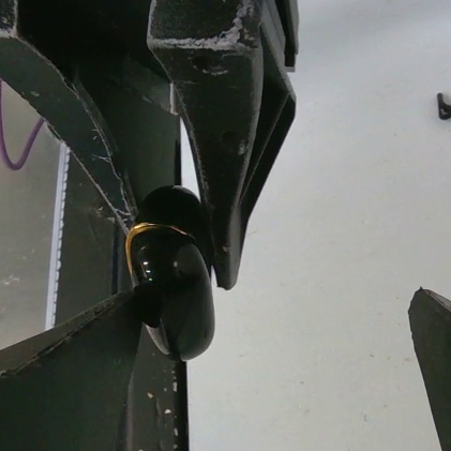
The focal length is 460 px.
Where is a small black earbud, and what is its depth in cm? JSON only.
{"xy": [167, 243], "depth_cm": 13.9}
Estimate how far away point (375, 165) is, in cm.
43.1
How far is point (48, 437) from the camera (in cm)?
8.9
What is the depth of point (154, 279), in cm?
13.7
